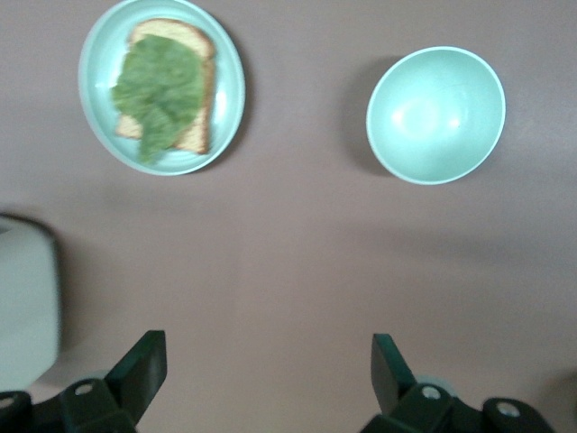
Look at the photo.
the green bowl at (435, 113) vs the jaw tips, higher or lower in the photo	higher
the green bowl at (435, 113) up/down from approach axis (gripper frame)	16 centimeters up
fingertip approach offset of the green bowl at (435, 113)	24 centimeters
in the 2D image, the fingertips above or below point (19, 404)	above
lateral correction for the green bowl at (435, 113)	right
